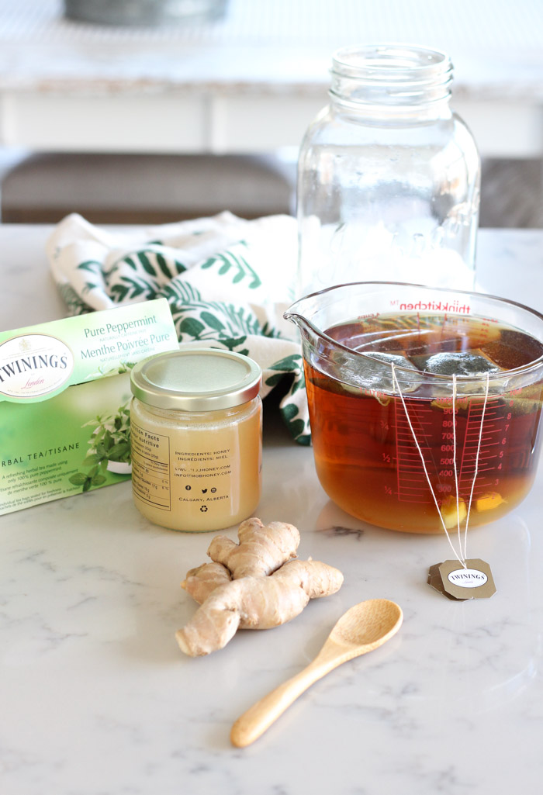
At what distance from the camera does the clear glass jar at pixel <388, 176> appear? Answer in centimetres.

92.2 cm

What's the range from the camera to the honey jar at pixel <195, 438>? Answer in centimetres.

70.7 cm

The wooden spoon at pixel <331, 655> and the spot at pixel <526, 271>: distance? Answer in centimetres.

62.8 cm

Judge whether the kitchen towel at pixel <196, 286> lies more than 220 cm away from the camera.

nope

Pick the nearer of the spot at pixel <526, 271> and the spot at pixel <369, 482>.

the spot at pixel <369, 482>

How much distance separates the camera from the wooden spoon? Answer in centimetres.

63.7 cm

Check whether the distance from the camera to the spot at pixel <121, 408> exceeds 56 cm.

yep

